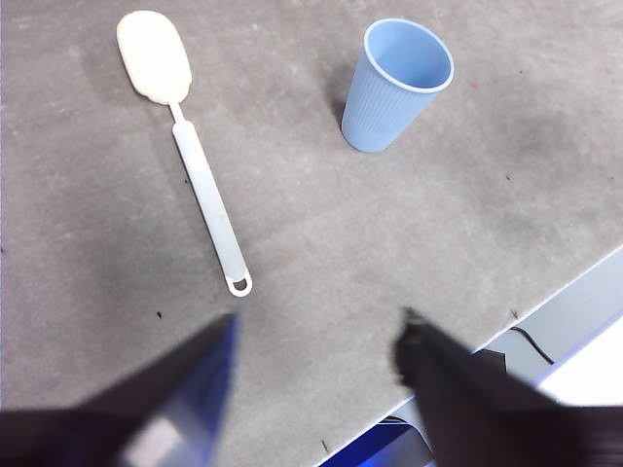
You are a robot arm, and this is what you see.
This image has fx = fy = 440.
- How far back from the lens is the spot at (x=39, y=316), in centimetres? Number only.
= 31.8
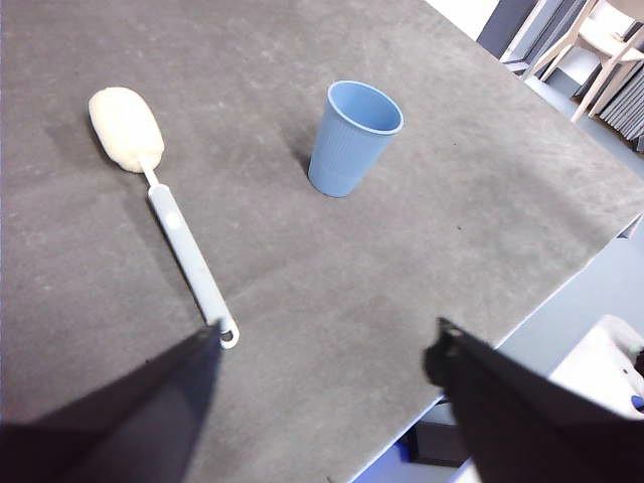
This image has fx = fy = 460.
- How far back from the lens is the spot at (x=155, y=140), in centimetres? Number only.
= 43.0
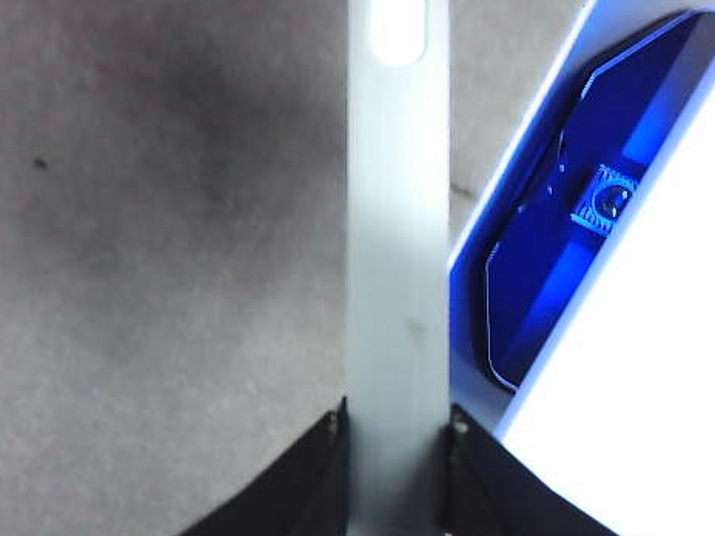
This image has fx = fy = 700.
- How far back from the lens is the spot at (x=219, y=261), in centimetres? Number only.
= 26.6
